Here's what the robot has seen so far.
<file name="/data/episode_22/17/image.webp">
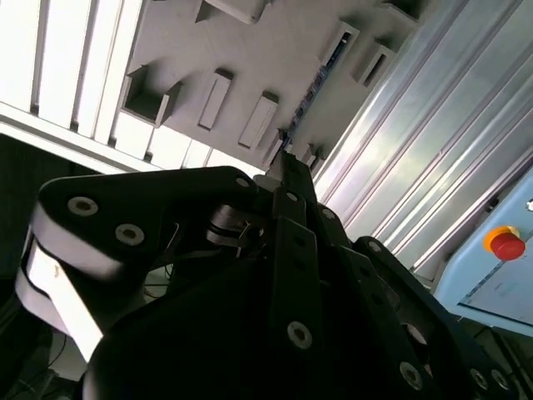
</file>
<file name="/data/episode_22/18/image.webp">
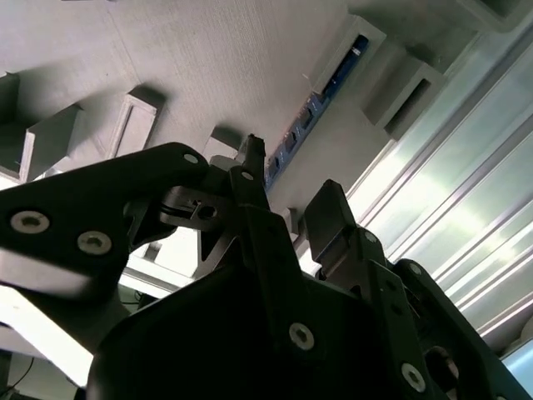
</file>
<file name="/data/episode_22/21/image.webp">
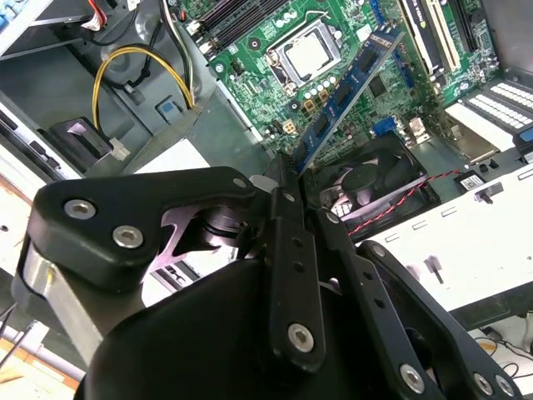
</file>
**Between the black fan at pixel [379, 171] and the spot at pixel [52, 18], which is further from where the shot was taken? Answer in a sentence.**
The black fan at pixel [379, 171] is the more distant one.

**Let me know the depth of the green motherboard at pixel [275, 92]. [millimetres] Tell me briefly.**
Roughly 350 millimeters.

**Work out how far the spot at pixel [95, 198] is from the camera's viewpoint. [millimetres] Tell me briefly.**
Depth: 79 millimeters.

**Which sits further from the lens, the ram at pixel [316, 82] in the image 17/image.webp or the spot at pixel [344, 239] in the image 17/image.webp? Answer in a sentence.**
The ram at pixel [316, 82] in the image 17/image.webp is further away.

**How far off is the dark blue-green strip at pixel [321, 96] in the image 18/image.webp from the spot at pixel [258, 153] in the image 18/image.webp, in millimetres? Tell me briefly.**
Roughly 49 millimeters in a straight line.

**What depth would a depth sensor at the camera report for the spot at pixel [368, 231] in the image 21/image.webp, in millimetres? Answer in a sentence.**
The camera is 255 millimeters from the spot at pixel [368, 231] in the image 21/image.webp.

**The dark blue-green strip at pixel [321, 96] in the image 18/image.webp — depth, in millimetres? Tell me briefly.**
Around 159 millimeters.

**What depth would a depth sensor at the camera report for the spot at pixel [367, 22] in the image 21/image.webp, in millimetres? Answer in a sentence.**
The depth is 311 millimeters.

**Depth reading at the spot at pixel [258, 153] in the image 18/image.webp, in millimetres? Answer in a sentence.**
The camera is 135 millimeters from the spot at pixel [258, 153] in the image 18/image.webp.

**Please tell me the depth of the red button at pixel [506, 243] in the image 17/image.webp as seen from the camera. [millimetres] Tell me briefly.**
Roughly 337 millimeters from the viewpoint.

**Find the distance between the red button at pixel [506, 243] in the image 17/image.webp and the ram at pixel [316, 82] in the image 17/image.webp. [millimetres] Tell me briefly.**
About 257 millimeters.

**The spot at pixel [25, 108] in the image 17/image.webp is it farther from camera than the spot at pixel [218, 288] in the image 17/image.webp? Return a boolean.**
True

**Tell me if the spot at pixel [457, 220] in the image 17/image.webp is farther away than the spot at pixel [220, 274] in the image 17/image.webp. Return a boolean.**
True

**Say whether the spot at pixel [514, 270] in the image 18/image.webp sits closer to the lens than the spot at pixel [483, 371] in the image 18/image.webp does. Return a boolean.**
False

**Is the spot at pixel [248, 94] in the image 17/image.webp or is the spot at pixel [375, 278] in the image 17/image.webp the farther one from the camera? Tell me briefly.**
Looks like the spot at pixel [248, 94] in the image 17/image.webp.

